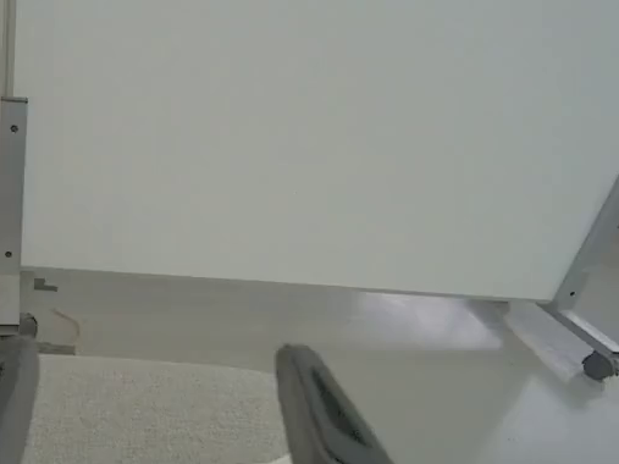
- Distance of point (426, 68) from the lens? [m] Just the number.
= 1.106
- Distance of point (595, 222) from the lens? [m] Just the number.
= 1.366
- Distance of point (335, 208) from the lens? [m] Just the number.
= 1.158
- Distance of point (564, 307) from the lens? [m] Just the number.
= 1.405
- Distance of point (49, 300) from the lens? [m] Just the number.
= 1.050
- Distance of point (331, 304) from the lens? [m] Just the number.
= 1.341
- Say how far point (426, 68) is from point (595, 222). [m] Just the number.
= 0.508
